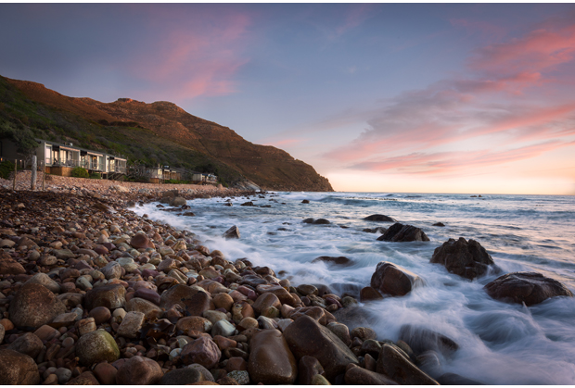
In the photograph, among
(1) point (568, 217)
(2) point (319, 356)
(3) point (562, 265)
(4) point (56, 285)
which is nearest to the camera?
(2) point (319, 356)

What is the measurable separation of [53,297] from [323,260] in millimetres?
5383

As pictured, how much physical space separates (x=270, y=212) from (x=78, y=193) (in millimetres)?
12040

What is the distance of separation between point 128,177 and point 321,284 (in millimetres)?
44914

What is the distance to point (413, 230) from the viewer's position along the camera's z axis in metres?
9.38

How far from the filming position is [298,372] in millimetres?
2324

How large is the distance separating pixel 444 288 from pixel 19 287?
6456 millimetres

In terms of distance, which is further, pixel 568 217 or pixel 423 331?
pixel 568 217

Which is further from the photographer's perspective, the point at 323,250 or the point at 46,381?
the point at 323,250

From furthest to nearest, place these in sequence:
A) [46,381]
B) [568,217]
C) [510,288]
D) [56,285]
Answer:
[568,217] > [510,288] > [56,285] > [46,381]

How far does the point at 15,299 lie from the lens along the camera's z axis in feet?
7.63

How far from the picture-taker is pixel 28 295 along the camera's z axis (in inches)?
93.0

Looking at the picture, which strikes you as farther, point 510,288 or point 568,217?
point 568,217

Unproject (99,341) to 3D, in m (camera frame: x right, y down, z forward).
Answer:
(-1.47, 1.16, 2.04)

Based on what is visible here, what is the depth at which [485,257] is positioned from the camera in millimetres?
6086

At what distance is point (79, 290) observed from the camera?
2.93m

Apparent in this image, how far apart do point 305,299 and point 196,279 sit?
5.85ft

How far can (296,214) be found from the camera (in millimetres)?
20094

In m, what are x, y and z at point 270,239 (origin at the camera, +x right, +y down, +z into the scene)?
(-0.63, 1.67, 9.59)

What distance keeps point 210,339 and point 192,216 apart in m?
13.2

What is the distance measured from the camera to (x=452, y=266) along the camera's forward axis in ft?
19.7

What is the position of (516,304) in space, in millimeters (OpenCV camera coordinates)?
(3811, 1840, 4344)

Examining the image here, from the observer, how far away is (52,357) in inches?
77.7
